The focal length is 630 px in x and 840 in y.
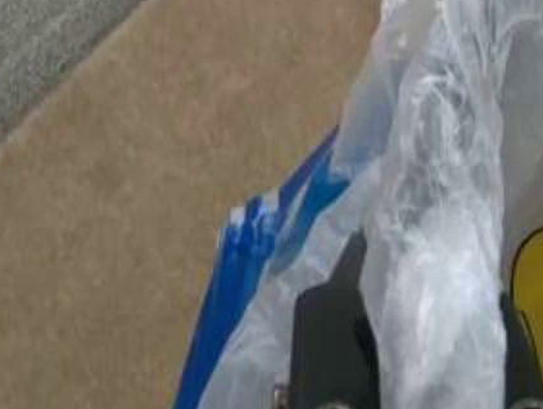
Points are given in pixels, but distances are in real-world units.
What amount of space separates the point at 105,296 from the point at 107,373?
5.3 centimetres

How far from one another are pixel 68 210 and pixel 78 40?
0.505ft

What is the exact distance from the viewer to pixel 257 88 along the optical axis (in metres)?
0.725

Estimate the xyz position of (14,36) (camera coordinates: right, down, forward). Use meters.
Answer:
(-0.241, -0.117, 0.636)

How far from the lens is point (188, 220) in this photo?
0.613 meters

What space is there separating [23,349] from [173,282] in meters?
0.132

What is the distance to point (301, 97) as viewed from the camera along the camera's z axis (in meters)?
0.744

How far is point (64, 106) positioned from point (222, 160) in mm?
153

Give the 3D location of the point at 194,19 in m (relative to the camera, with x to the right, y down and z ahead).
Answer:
(-0.084, -0.153, 0.735)

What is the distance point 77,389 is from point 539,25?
1.484ft

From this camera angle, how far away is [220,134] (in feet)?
2.210

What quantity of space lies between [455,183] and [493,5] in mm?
31

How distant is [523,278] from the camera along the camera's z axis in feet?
0.717

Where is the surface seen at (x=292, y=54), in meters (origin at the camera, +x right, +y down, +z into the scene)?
(0.027, -0.132, 0.770)

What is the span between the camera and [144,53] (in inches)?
26.92

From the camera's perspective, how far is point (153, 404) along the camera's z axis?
52.2 cm

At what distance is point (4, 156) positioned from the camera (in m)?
0.575

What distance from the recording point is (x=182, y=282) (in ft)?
1.910
